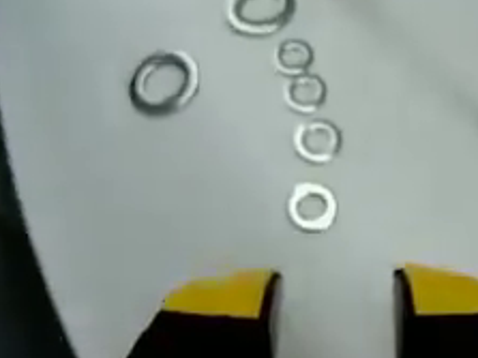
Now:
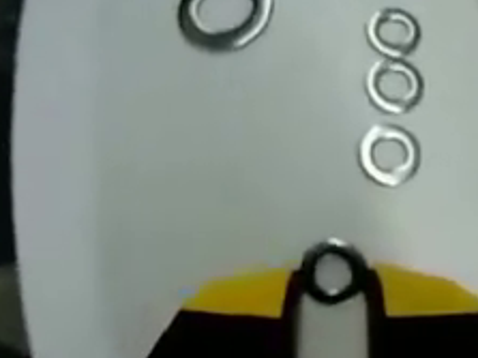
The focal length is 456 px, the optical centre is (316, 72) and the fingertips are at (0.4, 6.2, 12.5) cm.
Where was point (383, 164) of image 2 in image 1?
[315, 148]
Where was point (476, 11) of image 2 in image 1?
[350, 21]
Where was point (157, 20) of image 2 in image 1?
[115, 107]
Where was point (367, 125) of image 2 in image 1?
[294, 127]
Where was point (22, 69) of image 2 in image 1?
[21, 184]
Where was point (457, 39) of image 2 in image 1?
[341, 46]
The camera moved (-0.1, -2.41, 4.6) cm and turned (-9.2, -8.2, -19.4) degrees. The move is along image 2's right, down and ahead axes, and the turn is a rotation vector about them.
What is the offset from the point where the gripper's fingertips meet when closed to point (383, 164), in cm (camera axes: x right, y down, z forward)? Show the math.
Same point in image 1: (315, 148)
Lens distortion: small
Corrected for the turn = (315, 148) rotated by (9.2, 8.2, 19.4) degrees = (366, 82)
Shift in y = 82 - 164 = -82 px
Pixels from centre = 82 - 72 = 10 px
Depth = (focal length * move down - pixels from centre * move ahead) / shift = (456 * (-2.41) - 10 * 4.6) / (-82) = (-1098.96 - 46) / (-82) = -1144.96 / (-82) = 14.0 cm
Right of the camera = (x - centre x) * depth / focal length = (383 - 316) * 14.0 / 456 = 2.1 cm
Down from the camera = (y - centre y) * depth / focal length = (164 - 72) * 14.0 / 456 = 2.8 cm
Offset = (right, down, depth) - fingertips = (2.1, 2.8, 14.0) - (0.4, 6.2, 12.5) = (1.7, -3.4, 1.5) cm
Would closing now pinch that exact spot? no
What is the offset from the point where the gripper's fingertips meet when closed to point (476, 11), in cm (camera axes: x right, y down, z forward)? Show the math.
Same point in image 1: (350, 21)
Lens distortion: small
Corrected for the turn = (350, 21) rotated by (9.2, 8.2, 19.4) degrees = (446, -29)
Shift in y = -29 - 11 = -40 px
Pixels from centre = -29 - 72 = -101 px
Depth = (focal length * move down - pixels from centre * move ahead) / shift = (456 * (-2.41) - (-101) * 4.6) / (-40) = (-1098.96 - (-464.6)) / (-40) = -634.36 / (-40) = 15.9 cm
Right of the camera ≈ 5.9 cm
Down from the camera ≈ -2.2 cm
Offset = (right, down, depth) - fingertips = (5.9, -2.2, 15.9) - (0.4, 6.2, 12.5) = (5.5, -8.4, 3.4) cm
Would closing now pinch that exact spot? no
